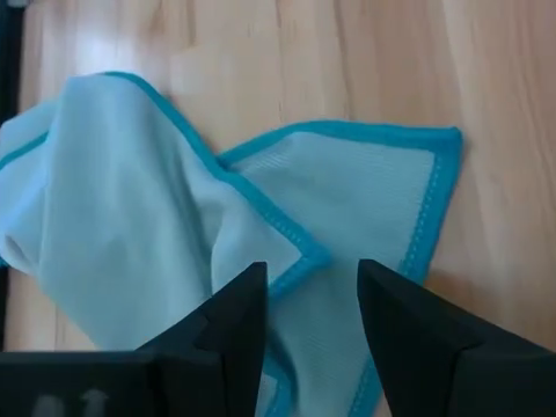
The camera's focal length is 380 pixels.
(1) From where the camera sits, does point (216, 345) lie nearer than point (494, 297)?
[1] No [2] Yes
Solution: 2
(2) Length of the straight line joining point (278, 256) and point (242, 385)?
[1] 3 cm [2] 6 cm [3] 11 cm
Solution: 2
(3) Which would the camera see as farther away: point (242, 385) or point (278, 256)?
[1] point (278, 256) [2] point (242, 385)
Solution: 1
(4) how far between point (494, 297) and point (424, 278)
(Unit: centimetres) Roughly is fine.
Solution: 2 cm
